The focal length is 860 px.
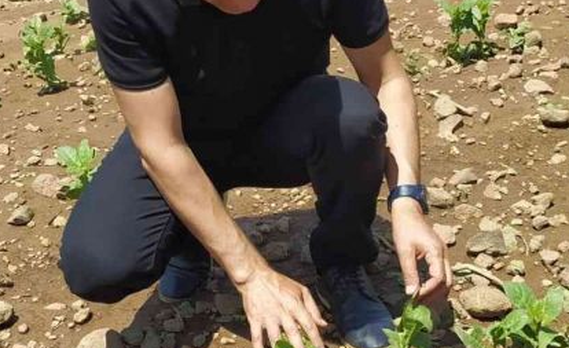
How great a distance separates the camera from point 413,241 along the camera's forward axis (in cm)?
276

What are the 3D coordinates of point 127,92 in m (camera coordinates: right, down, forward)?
(-0.51, -0.27, 2.83)

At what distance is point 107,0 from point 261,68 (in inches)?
22.7

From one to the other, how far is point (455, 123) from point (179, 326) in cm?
181

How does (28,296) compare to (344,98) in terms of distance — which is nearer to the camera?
(344,98)

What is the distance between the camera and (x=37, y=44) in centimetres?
525

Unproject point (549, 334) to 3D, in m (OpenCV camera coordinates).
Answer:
(0.88, 0.54, 2.89)

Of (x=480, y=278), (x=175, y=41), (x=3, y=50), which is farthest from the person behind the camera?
(x=3, y=50)

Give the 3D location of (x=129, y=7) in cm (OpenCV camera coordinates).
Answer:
(-50, -53, 276)

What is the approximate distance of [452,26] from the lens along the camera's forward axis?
494 cm

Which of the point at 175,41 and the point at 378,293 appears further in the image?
the point at 378,293

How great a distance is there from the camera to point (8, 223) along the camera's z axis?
13.5ft

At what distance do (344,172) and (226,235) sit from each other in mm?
494

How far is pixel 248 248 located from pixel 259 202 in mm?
1358

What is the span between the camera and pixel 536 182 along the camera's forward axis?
12.7ft

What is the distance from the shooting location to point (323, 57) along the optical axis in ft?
10.8

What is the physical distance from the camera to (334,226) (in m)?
3.18

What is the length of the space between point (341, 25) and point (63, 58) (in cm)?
329

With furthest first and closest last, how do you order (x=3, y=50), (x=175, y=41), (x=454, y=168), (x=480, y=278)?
(x=3, y=50) > (x=454, y=168) > (x=480, y=278) > (x=175, y=41)

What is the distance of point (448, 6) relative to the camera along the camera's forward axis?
4939 millimetres

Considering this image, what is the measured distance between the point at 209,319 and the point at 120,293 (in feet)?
1.36

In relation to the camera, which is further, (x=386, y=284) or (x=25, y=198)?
(x=25, y=198)

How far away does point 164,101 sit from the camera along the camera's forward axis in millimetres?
2833
